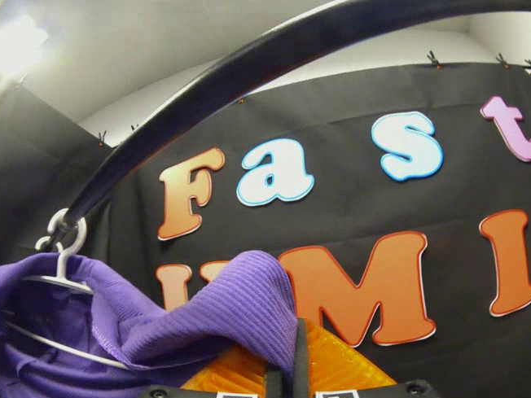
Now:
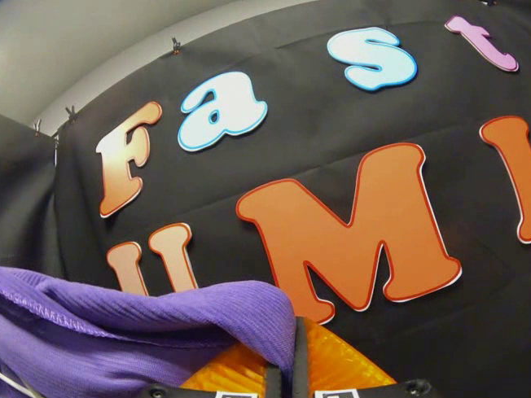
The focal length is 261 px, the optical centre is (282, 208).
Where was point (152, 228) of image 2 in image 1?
[205, 259]
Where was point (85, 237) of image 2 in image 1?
[135, 248]
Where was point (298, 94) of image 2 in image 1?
[340, 173]
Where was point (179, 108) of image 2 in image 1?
[240, 163]
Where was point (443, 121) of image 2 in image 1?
[451, 213]
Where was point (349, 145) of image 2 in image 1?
[373, 225]
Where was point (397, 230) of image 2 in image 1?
[392, 296]
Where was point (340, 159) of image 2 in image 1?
[361, 237]
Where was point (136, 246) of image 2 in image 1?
[187, 269]
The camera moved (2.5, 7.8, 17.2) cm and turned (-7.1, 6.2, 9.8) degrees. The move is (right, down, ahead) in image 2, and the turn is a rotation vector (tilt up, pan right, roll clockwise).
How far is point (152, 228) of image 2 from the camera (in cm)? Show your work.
In image 1: (205, 259)
Lens distortion: too large to triangulate
Estimated depth ≈ 59.5 cm
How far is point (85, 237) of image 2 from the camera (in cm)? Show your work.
In image 1: (135, 248)
Lens distortion: too large to triangulate
Estimated depth ≈ 68.0 cm
